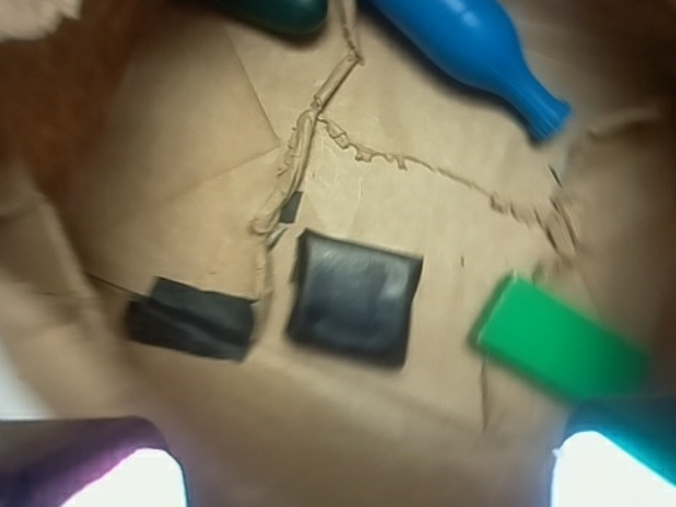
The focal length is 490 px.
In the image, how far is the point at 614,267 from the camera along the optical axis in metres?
0.19

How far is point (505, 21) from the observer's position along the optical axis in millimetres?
183

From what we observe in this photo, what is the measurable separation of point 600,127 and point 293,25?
0.422 ft

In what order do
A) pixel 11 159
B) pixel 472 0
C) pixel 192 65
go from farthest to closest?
pixel 192 65 → pixel 472 0 → pixel 11 159

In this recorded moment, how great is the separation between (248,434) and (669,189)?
0.20 metres

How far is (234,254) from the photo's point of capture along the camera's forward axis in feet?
0.66

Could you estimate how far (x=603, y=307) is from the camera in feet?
0.63

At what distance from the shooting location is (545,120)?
186mm

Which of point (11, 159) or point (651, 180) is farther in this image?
point (651, 180)

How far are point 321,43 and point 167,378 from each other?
15.6 cm

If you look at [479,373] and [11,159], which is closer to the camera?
[11,159]

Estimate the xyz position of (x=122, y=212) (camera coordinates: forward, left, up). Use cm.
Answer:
(20.8, 9.2, 1.7)

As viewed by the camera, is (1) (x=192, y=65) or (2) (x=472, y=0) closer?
(2) (x=472, y=0)

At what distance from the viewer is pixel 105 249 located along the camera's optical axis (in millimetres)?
206

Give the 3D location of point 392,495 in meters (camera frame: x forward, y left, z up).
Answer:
(0.189, -0.022, -0.097)

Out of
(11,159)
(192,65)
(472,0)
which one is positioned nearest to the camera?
(11,159)

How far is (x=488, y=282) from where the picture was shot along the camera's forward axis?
198 millimetres

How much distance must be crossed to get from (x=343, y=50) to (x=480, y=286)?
0.12 metres

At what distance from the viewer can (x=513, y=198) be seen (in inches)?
7.87

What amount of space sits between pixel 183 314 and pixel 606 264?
0.17m

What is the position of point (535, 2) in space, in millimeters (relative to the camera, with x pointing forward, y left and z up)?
(198, -82, 104)

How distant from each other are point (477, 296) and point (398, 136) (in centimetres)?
7.5

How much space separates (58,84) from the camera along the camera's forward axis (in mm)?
200
